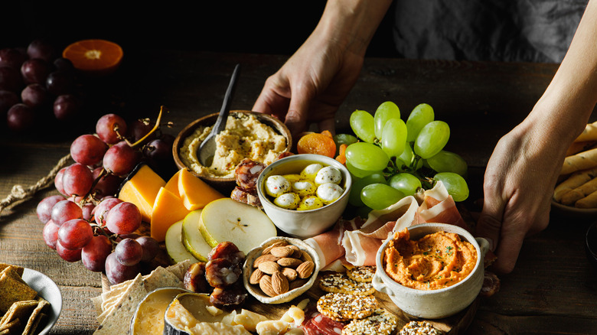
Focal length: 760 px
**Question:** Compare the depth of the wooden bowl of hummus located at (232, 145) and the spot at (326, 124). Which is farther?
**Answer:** The spot at (326, 124).

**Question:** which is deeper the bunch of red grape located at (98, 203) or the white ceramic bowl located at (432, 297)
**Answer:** The bunch of red grape.

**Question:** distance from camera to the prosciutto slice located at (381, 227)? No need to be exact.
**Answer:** 79 centimeters.

